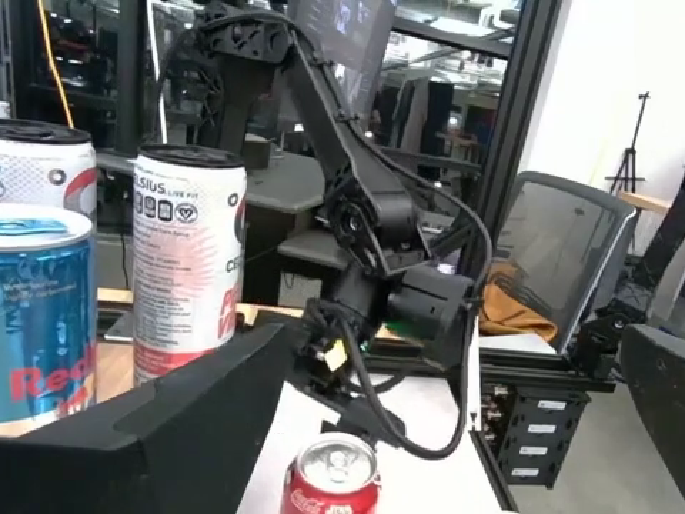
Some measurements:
Using the camera on my hand, how far up or down is the red can at (x=330, y=477) from where I point?
115 mm down.
Sideways adjustment for the red can at (x=330, y=477)?
48 mm left.
Project the fingertip-to-red can at (x=330, y=477) vector onto the approach axis: how long is it?
73 mm.
